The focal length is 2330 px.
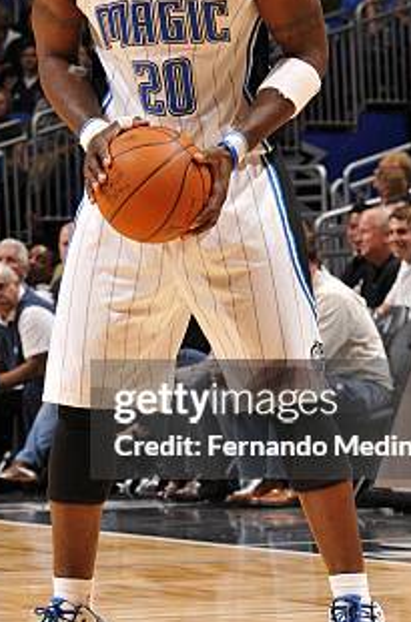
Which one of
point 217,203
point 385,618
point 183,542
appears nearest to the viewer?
point 217,203

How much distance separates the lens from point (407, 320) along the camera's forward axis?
10659mm

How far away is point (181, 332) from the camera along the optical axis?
5635mm

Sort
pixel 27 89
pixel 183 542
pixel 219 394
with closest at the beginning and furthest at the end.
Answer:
pixel 183 542, pixel 219 394, pixel 27 89

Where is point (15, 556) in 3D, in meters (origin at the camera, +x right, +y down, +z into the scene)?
(-0.70, 0.91, 8.65)

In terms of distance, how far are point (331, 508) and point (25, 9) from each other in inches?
566

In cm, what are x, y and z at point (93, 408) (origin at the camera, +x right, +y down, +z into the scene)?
(-27, 24, 566)

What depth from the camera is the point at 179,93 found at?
18.2ft

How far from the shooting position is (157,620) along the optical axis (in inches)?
259

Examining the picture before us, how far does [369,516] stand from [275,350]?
4.58 metres

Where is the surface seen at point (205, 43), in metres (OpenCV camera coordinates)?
(0.00, -0.64, 5.53)

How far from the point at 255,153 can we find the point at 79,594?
45.0 inches

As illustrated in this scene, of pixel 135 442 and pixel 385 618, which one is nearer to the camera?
pixel 385 618

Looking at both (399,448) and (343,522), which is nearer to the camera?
(343,522)

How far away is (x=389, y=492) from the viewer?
9969mm

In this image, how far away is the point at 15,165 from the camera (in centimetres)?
1652

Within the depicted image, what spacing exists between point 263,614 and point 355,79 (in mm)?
10491

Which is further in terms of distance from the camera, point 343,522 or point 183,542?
point 183,542

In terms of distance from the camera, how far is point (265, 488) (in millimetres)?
11007

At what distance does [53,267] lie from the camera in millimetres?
14065

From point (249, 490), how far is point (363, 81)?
633 centimetres

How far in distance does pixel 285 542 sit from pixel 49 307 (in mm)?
3928

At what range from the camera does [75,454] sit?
223 inches
